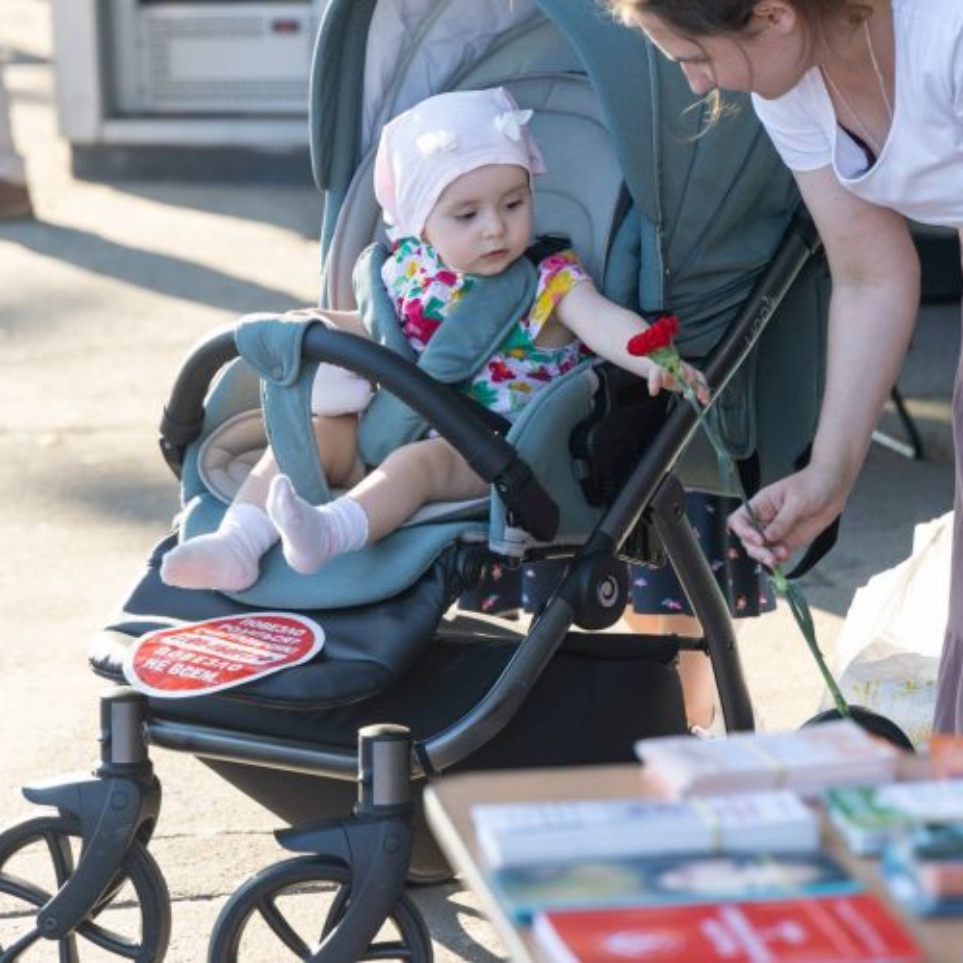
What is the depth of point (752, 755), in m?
3.911
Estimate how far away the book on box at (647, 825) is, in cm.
384.9
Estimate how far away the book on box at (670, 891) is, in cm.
382.2
